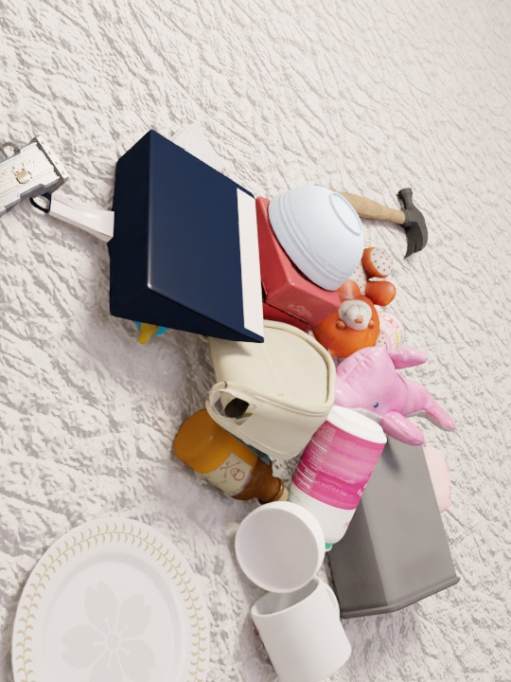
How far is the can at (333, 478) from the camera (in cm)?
107.9
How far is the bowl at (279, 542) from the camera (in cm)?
102.5
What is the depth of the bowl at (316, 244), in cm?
115.3
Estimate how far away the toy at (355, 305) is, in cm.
126.5
